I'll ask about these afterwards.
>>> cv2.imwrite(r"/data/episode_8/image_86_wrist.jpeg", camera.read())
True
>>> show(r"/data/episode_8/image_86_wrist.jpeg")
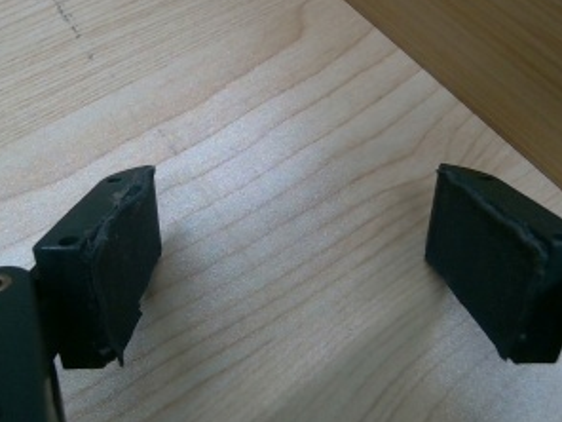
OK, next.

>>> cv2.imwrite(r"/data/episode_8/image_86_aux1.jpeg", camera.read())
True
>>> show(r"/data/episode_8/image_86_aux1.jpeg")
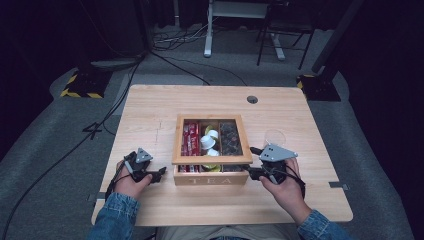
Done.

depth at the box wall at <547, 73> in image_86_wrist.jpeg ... 98 mm
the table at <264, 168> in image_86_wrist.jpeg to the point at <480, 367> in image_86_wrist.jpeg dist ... 71 mm
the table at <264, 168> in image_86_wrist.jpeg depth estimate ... 113 mm
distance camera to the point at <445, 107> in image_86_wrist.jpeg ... 124 mm
